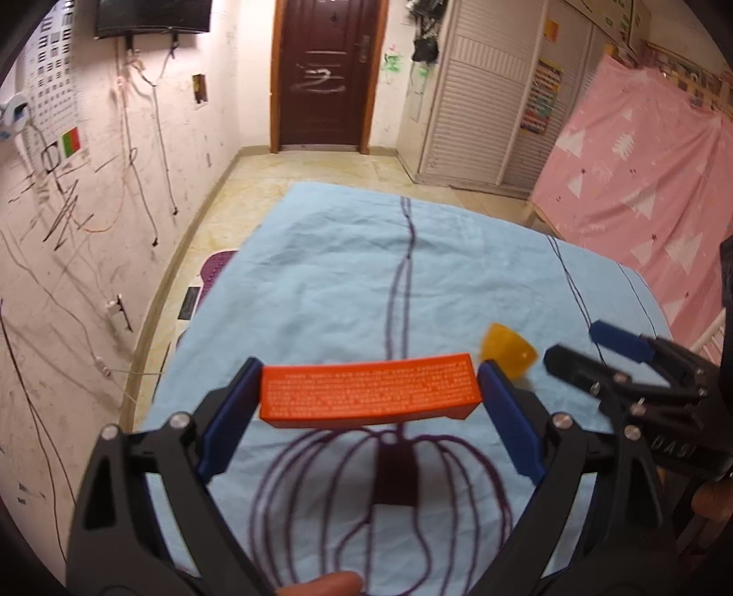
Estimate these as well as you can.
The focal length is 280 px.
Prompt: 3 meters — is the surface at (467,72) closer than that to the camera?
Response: yes

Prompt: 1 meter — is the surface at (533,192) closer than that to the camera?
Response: no

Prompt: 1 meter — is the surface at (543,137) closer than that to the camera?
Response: no

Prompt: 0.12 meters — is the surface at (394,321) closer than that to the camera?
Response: no

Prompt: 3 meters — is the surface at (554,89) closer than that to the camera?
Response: yes

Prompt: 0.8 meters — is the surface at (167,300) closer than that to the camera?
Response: no

